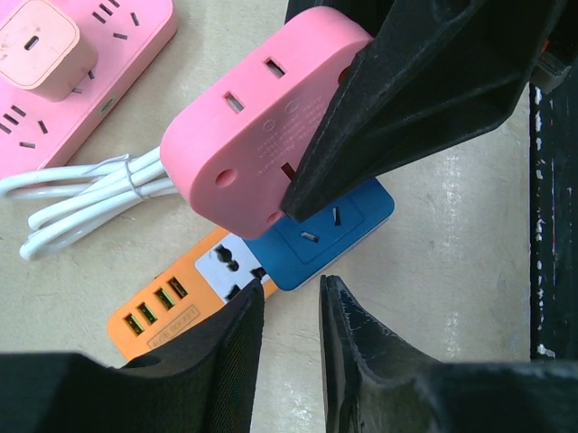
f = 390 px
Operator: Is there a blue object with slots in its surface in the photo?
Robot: Yes, a blue object with slots in its surface is visible.
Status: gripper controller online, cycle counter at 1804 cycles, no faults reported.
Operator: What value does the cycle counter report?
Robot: 1804 cycles
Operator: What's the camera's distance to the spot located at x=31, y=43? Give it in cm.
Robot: 19.5
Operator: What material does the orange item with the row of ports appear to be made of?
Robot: The orange item appears to be made of plastic.
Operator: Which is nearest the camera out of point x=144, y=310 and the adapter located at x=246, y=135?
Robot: adapter located at x=246, y=135
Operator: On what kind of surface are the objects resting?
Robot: The objects are resting on a flat, light grey-beige surface.
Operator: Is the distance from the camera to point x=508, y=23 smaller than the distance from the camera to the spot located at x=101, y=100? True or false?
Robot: True.
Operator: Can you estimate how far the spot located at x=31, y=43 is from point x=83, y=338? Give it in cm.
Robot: 17.0
